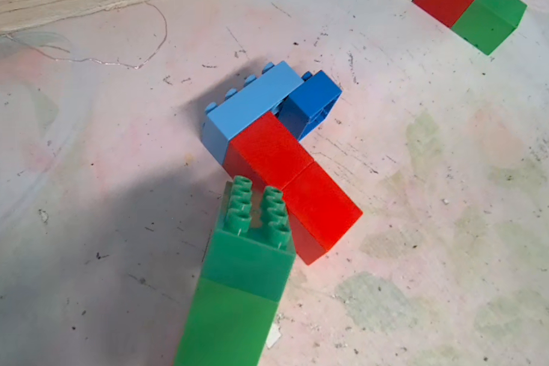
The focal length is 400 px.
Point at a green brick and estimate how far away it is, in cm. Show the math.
Pixel: (230, 319)
Edges: (186, 322), (263, 347)
Size in pixels = √((263 − 186)² + (347 − 322)²) = 81 px
Actual size ≈ 2.9 cm
Distance = focal length × actual size ÷ size in pixels = 400 × 2.9 ÷ 81 = 14.3 cm
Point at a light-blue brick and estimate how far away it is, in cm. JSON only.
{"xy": [245, 103], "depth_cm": 23.3}
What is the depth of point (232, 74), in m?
0.28
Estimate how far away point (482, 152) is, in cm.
29.6
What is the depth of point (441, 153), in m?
0.29
